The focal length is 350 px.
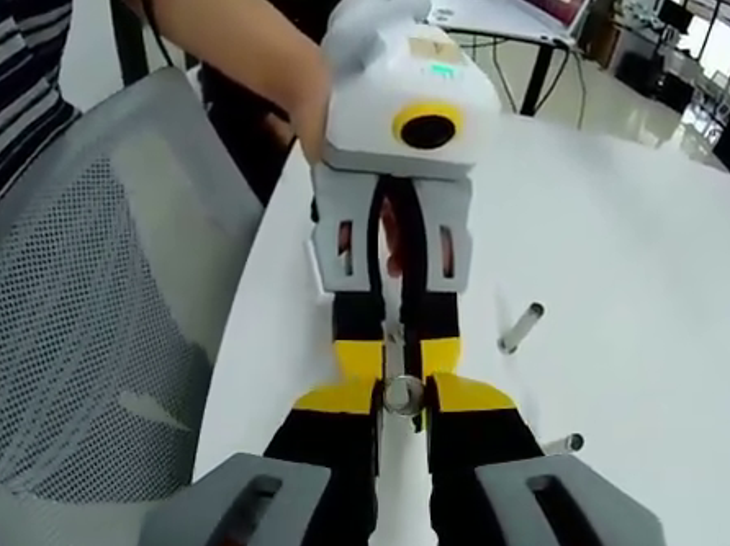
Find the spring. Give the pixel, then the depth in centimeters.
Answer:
(405, 396), 12.7 centimeters

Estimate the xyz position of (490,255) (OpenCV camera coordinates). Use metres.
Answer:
(0.120, -0.015, 0.318)

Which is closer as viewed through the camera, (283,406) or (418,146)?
(418,146)

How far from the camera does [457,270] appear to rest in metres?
0.170

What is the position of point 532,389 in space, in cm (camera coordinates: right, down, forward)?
(12.7, 9.5, 23.6)

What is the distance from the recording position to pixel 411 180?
0.561ft

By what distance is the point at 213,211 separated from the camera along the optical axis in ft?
0.938

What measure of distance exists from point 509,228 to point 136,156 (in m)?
0.353

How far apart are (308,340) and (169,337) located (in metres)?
0.111

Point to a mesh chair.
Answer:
[66,316]

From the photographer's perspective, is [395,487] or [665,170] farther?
[665,170]

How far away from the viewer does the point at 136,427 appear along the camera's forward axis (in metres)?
0.192

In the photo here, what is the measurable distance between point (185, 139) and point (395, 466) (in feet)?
0.962

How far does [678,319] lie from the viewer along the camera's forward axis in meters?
0.268

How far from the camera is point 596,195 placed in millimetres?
390

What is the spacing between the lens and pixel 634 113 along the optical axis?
256.9 cm

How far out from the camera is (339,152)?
0.476 ft

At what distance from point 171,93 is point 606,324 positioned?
0.437m

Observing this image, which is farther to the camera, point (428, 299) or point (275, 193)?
point (275, 193)
